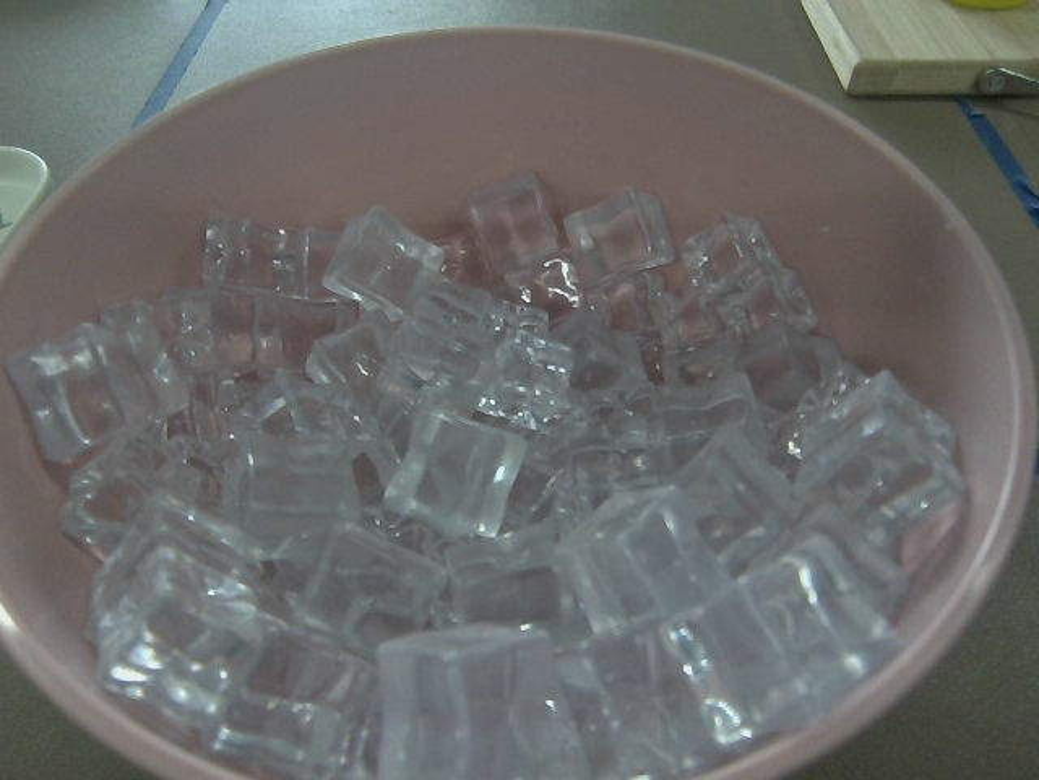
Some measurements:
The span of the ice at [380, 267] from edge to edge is 2.6 cm.
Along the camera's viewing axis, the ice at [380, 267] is 20.5 cm out.
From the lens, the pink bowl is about 21.7 cm away.
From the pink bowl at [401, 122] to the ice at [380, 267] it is 4.5 cm.
